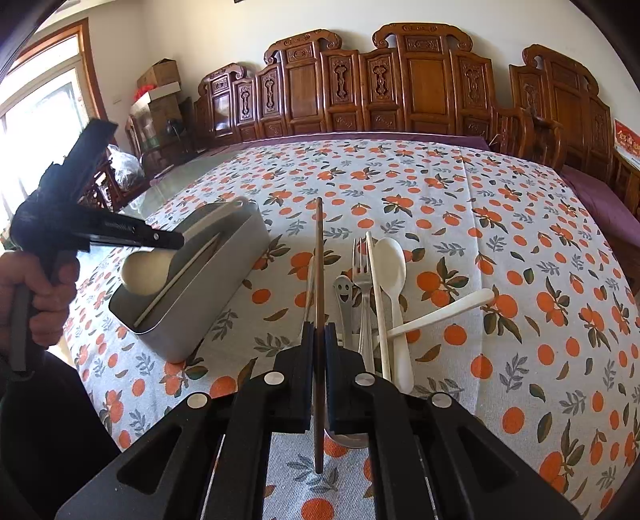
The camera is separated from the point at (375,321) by 20.5 cm.
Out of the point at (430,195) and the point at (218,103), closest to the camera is the point at (430,195).
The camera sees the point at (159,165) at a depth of 145.7 cm.
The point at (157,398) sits 17.4 cm from the camera.
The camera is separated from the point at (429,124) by 98.2 cm.
